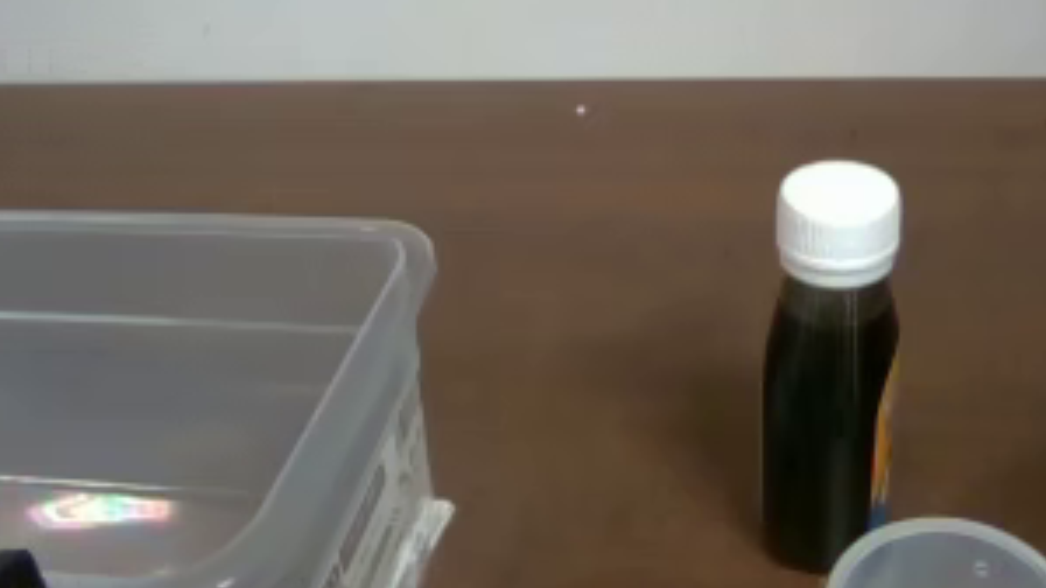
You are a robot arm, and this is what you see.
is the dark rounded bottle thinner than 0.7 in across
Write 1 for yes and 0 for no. 0
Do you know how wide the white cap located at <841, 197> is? 1.1 in
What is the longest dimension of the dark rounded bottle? 4.5 in
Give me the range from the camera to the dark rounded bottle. 11.3 in
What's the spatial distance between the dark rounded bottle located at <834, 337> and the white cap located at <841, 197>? 1.4 in
